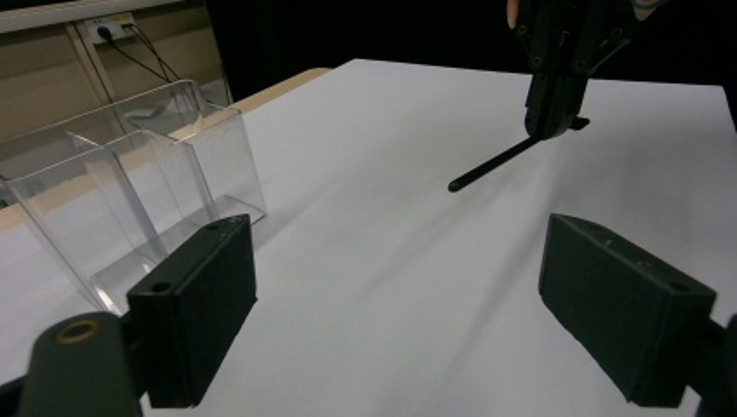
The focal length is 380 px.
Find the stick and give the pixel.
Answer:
(491,165)

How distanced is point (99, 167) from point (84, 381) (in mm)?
176

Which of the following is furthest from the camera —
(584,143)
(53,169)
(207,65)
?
(207,65)

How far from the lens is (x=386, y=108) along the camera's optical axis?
1.531 ft

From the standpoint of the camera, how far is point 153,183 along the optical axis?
0.21 meters

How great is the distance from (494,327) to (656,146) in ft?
0.90

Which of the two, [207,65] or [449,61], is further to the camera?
[207,65]

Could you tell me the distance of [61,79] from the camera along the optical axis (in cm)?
128.0

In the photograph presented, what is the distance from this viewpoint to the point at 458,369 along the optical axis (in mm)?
186

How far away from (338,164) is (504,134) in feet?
0.57

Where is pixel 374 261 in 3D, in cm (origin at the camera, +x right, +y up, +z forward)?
(0.4, -3.5, 25.1)

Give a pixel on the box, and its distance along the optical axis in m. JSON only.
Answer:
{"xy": [131, 193], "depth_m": 0.205}

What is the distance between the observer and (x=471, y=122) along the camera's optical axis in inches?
16.36

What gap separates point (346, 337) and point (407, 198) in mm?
137

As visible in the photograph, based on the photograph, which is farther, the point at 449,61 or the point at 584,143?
the point at 449,61

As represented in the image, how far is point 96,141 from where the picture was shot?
0.23 m

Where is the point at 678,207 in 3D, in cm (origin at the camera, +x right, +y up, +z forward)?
(22.9, 0.0, 27.6)

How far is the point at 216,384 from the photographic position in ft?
0.61

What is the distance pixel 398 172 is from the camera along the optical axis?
0.34 m
